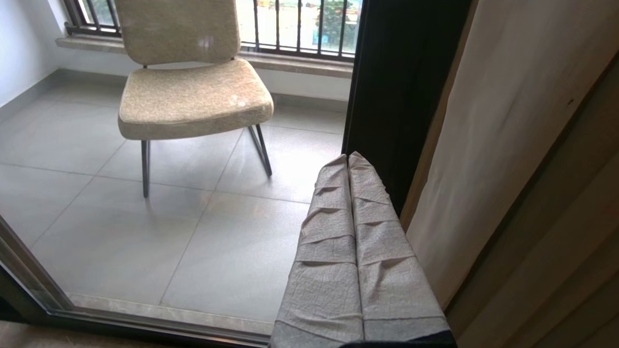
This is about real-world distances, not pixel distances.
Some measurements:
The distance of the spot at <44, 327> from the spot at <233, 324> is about sixty-three centimetres.
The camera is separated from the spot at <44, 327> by one hundred eighteen centimetres.
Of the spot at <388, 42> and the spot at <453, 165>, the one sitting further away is the spot at <388, 42>.
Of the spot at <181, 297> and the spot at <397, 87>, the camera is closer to the spot at <397, 87>.
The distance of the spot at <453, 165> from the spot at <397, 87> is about nineteen centimetres.
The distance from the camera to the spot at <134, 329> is one hundred fifteen centimetres.
